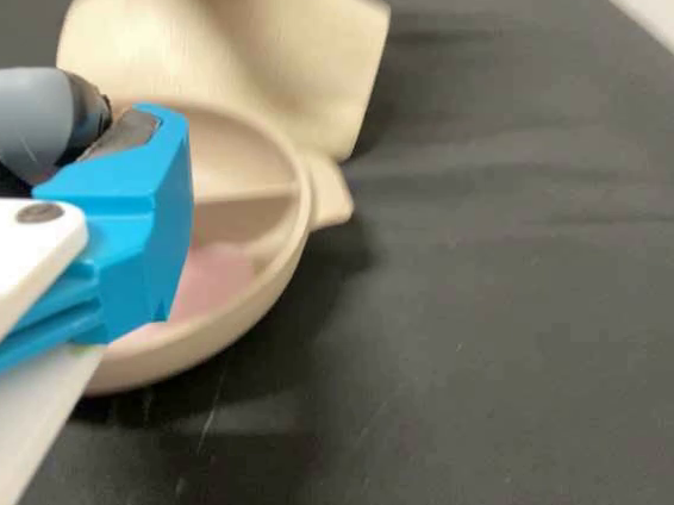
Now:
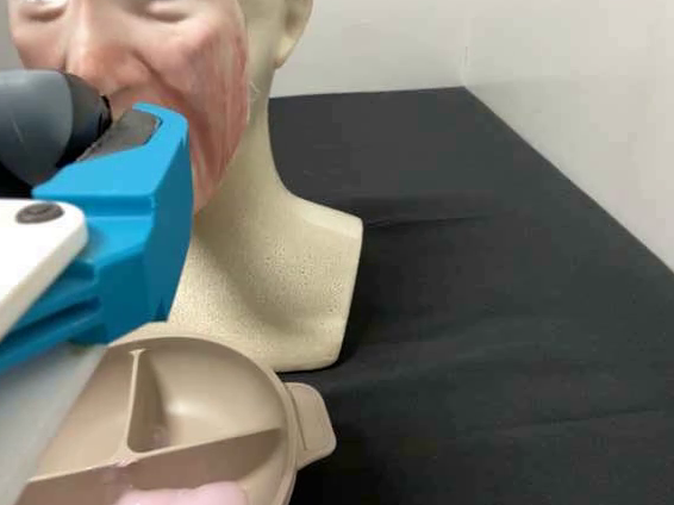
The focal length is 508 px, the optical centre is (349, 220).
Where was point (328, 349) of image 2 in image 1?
[342, 139]
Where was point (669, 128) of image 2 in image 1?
out of view
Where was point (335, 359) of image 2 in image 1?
[350, 149]
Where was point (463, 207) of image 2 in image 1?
[497, 24]
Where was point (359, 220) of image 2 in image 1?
[386, 8]
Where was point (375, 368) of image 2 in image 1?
[391, 166]
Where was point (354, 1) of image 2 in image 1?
out of view
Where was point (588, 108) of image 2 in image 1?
out of view
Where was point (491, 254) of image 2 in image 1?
[524, 70]
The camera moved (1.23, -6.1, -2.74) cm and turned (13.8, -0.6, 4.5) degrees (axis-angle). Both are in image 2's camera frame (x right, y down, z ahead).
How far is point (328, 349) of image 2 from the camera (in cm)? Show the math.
Match in image 1: (342, 139)
Lens distortion: small
Corrected for the turn = (342, 139) rotated by (-13.8, 0.6, -4.5) degrees = (346, 263)
Parallax in y = 263 − 349 = -86 px
Pixels from centre = 263 − 220 = 43 px
Depth = (focal length × move down − pixels from centre × move ahead) / parallax = (508 × (-6.1) − 43 × (-2.74)) / (-86) = (-3098.8 − (-117.82)) / (-86) = -2980.98 / (-86) = 34.7 cm
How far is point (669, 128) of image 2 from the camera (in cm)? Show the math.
Match in image 1: out of view, so can't triangulate
Depth ≈ 42.9 cm
